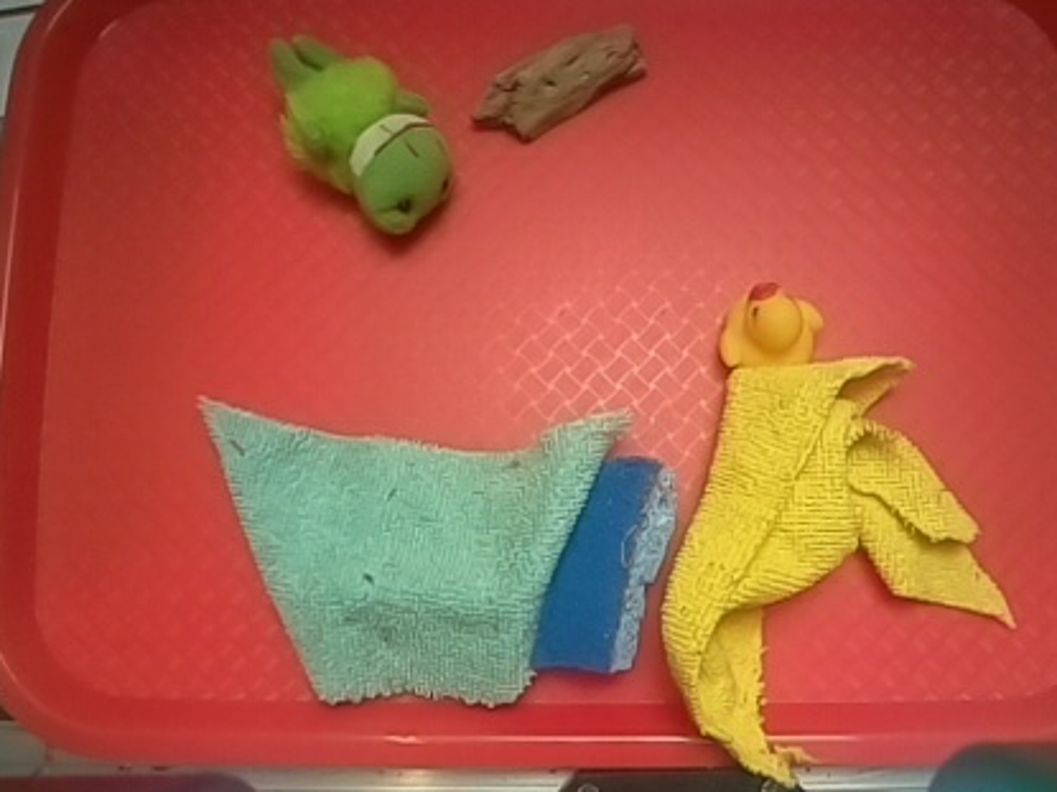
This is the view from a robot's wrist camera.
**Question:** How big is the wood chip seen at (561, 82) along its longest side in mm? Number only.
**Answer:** 66

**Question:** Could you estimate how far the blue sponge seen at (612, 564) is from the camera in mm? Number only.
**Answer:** 277

